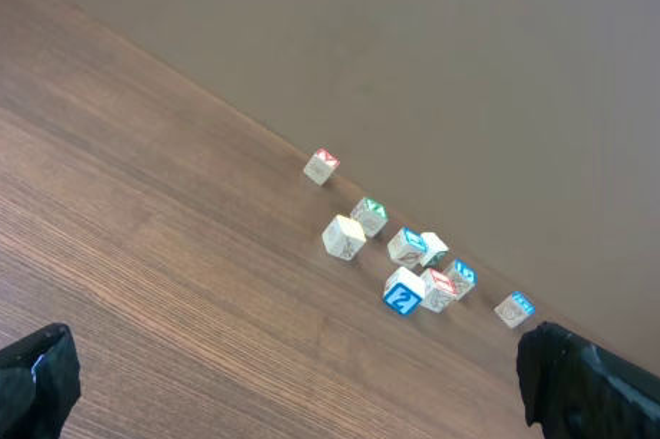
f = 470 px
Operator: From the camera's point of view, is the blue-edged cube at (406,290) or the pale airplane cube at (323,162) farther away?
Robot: pale airplane cube
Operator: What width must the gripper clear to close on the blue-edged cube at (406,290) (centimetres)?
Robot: 3.7
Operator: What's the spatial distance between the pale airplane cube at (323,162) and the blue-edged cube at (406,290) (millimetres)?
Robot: 192
